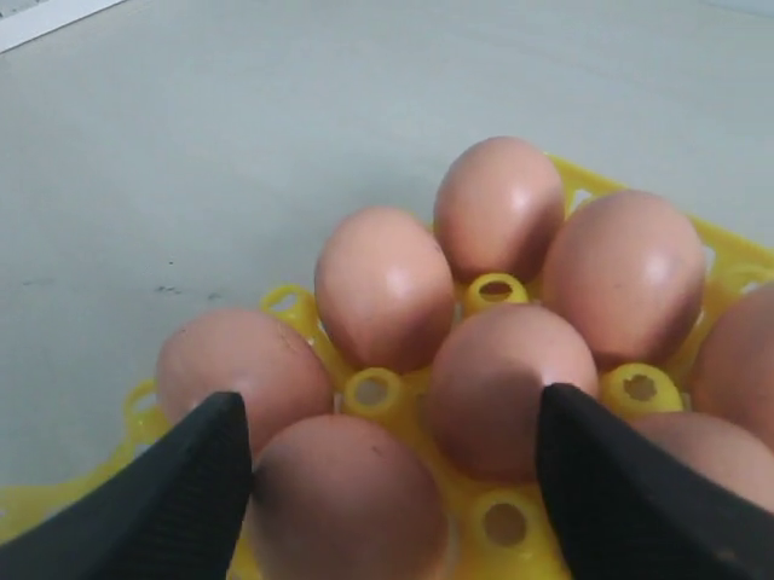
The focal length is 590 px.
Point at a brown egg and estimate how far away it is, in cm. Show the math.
Position in the image: (381, 284)
Opposite edges: (315, 289), (452, 289)
Size in the image = 452 − 315 = 137 px
True size ≈ 4.1 cm
Depth = focal length × true size ÷ size in the image = 590 × 4.1 ÷ 137 = 17.7 cm
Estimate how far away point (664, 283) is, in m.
0.150
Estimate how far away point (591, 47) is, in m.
0.358
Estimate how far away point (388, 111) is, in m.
0.351
